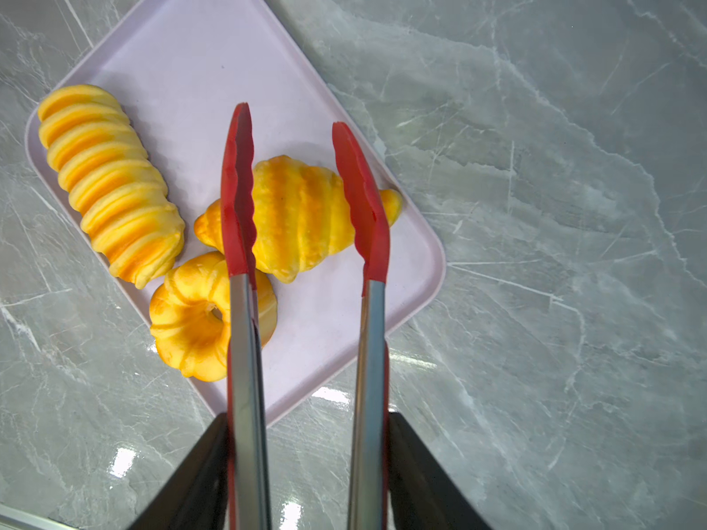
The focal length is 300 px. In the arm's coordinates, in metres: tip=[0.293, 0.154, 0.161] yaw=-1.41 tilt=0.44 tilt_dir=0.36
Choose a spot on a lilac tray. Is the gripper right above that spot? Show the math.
Lilac tray: pixel (191, 58)
Spot straight below the gripper: (328, 318)
Gap right in the image: about -0.112 m
Gap up in the image: about 0.195 m
Image right, in the arm's axes = (cos(yaw), sin(yaw)) = (cos(-1.41), sin(-1.41)) = (0.160, -0.987)
Image up, in the arm's axes = (-sin(yaw), cos(yaw)) = (0.987, 0.160)
Move = gap right * image right + gap up * image up = -0.112 * (0.160, -0.987) + 0.195 * (0.987, 0.160) = (0.175, 0.142) m
Goal = tip + move = (0.293, 0.154) + (0.175, 0.142) = (0.468, 0.296) m
Distance to move = sqrt(0.175^2 + 0.142^2) = 0.225 m
Lined up (within 0.02 m)? 0.225 >= 0.02, so no
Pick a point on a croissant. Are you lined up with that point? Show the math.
Croissant: pixel (114, 184)
Spot straight below the gripper: (328, 318)
Gap right in the image: about -0.151 m
Gap up in the image: about 0.093 m
Image right, in the arm's axes = (cos(yaw), sin(yaw)) = (cos(-1.41), sin(-1.41)) = (0.160, -0.987)
Image up, in the arm's axes = (-sin(yaw), cos(yaw)) = (0.987, 0.160)
Move = gap right * image right + gap up * image up = -0.151 * (0.160, -0.987) + 0.093 * (0.987, 0.160) = (0.068, 0.164) m
Goal = tip + move = (0.293, 0.154) + (0.068, 0.164) = (0.361, 0.318) m
Distance to move = sqrt(0.068^2 + 0.164^2) = 0.178 m
Lined up (within 0.02 m)? 0.178 >= 0.02, so no
